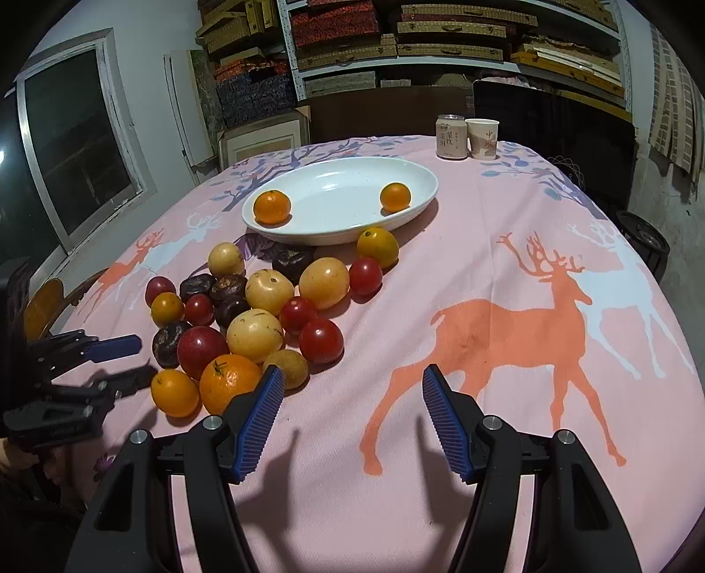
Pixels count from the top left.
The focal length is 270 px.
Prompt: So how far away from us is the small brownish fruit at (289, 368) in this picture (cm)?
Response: Roughly 16.1 centimetres.

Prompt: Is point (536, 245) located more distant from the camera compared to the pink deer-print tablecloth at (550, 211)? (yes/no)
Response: No

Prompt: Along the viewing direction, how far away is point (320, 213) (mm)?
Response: Somewhere near 339 millimetres.

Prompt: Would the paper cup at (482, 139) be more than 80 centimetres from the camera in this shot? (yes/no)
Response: No

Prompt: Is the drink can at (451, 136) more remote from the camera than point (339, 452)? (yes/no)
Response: Yes

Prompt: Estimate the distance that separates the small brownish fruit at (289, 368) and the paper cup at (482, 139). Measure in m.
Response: Best guess: 0.536 metres.

